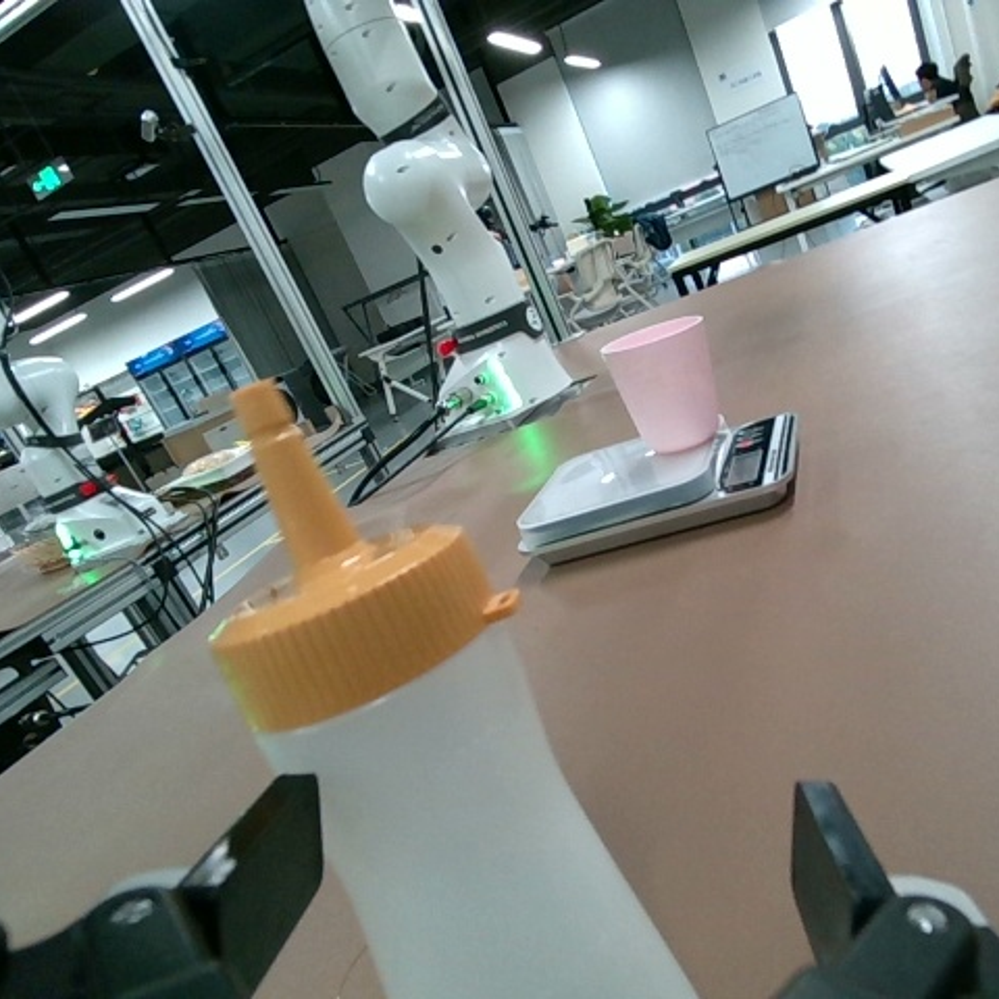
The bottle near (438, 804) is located 1.7 in from the end effector's fingertips.
